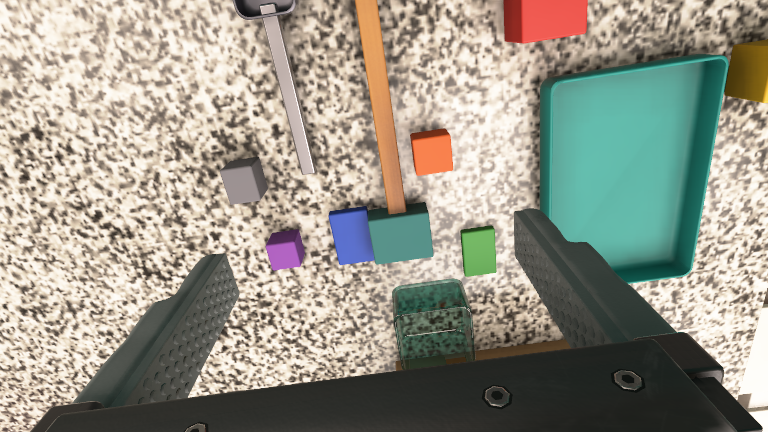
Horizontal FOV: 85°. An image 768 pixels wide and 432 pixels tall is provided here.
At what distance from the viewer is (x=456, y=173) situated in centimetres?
41.8

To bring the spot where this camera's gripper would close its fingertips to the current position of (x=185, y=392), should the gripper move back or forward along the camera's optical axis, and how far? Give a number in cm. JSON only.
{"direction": "back", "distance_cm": 4.2}

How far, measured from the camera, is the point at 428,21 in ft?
1.19

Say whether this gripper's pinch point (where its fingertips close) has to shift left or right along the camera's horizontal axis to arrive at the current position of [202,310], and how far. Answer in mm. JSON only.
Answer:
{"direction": "left", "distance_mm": 55}

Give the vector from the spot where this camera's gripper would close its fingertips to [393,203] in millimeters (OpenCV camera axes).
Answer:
(14, -27, 244)

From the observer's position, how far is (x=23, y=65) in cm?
37.0

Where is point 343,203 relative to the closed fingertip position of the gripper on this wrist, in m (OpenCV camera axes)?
(-0.037, -0.028, 0.265)

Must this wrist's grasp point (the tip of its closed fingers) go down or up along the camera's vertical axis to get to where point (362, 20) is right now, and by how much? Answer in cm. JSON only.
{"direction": "up", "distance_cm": 17.6}

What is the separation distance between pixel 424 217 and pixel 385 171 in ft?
0.19

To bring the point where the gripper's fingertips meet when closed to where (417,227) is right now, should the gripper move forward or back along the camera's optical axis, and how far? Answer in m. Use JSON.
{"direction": "forward", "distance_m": 0.245}

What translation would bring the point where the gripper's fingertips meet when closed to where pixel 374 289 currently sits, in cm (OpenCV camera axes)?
(-0.6, 6.8, 30.9)

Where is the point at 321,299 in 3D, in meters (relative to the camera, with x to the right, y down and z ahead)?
(-0.071, 0.095, 0.477)

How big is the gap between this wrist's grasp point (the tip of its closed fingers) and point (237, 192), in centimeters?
26.3

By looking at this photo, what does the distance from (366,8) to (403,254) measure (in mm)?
225

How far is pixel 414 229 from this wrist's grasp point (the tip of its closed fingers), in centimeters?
24.8

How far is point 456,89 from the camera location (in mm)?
385

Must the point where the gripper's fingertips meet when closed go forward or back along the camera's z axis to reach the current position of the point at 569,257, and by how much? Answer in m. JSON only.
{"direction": "back", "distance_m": 0.042}

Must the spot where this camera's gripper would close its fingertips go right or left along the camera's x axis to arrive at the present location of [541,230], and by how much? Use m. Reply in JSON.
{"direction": "right", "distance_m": 0.058}

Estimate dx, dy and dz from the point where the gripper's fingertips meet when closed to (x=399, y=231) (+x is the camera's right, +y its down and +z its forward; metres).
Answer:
(0.020, 0.000, 0.246)
